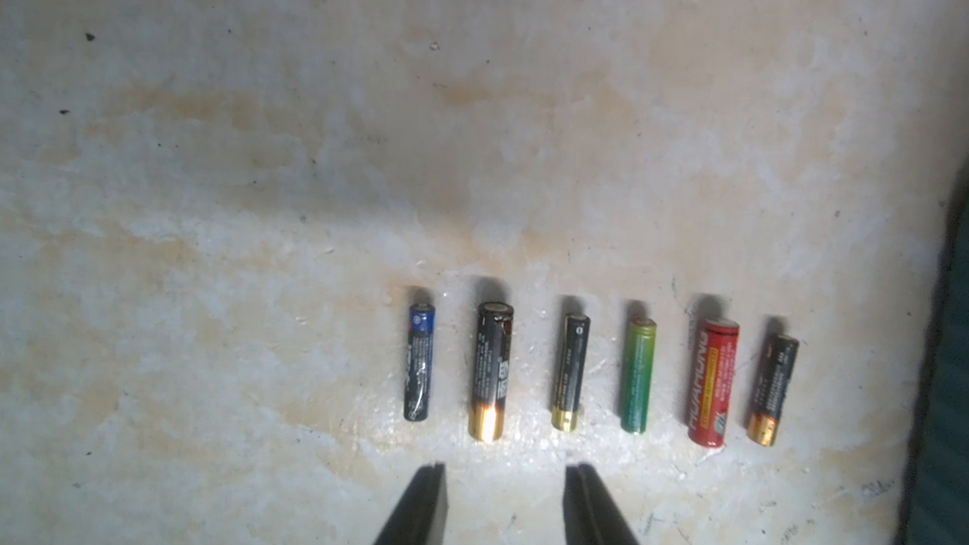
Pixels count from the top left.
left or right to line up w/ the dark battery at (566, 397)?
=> right
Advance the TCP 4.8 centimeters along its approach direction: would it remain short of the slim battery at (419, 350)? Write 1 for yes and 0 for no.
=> 1
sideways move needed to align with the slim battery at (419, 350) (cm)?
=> left 3.6 centimeters
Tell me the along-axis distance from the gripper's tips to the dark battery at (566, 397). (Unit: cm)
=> around 6.0 centimeters
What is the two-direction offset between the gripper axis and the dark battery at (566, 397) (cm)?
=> right 2.0 centimeters and down 3.6 centimeters
